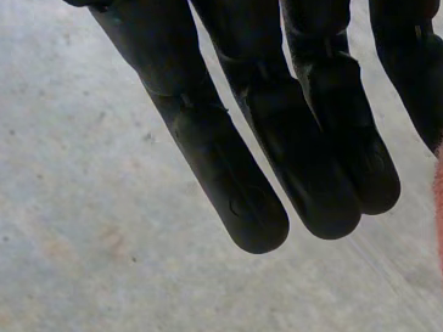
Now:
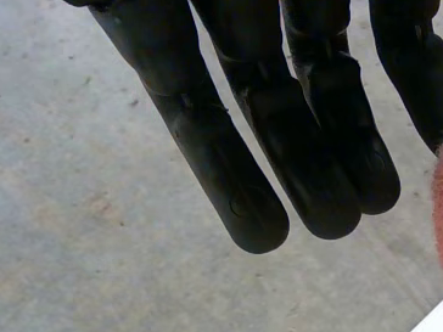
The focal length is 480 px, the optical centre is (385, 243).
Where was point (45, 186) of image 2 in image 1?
[58, 223]
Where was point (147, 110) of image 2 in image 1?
[162, 144]
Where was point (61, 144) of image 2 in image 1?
[74, 179]
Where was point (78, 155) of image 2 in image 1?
[91, 190]
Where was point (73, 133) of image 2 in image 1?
[87, 168]
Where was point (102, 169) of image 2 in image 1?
[115, 204]
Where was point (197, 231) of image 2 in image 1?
[211, 266]
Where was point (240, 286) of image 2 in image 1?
[254, 322]
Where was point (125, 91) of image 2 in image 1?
[140, 126]
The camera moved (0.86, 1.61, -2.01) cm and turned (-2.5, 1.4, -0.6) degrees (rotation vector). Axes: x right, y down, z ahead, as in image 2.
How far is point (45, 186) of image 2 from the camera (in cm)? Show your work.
In image 1: (58, 223)
Lens distortion: too large to triangulate
Estimated depth ~ 58.6 cm
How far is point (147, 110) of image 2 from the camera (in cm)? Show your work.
In image 1: (162, 144)
Lens distortion: small
Without the rotation = (162, 144) rotated by (2.5, -1.4, 0.6) degrees = (146, 118)
Disparity in y = 118 - 110 = 8 px, too small to triangulate
Estimated depth ~ 62.6 cm
